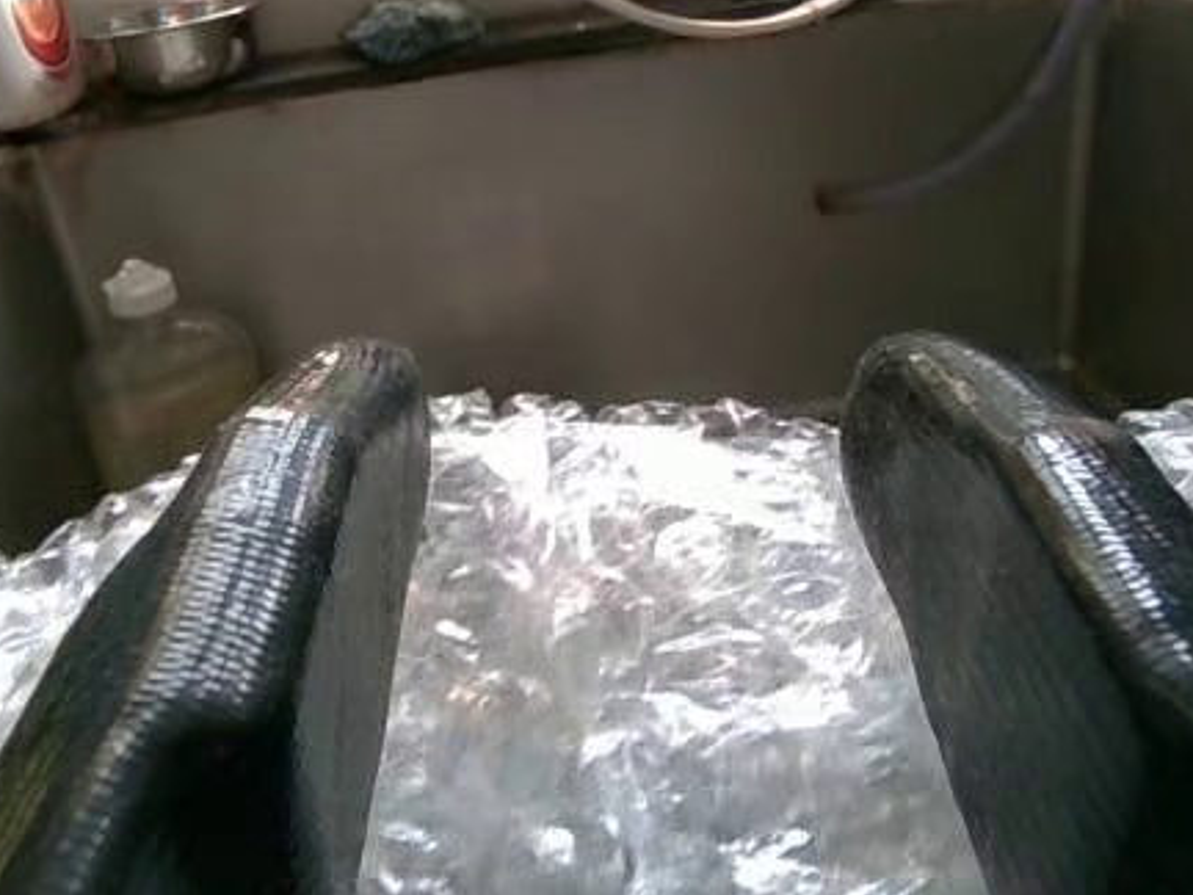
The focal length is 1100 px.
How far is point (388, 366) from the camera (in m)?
0.09
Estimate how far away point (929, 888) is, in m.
0.09
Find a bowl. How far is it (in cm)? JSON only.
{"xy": [172, 48], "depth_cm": 51.5}
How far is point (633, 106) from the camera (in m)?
0.54
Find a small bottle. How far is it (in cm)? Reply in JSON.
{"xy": [172, 374], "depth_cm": 50.7}
